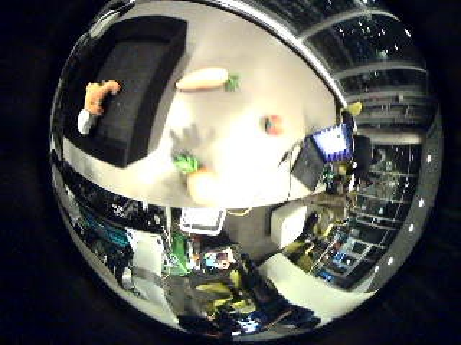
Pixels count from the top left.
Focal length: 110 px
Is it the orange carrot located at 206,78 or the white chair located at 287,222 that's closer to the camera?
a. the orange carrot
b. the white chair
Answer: a. the orange carrot
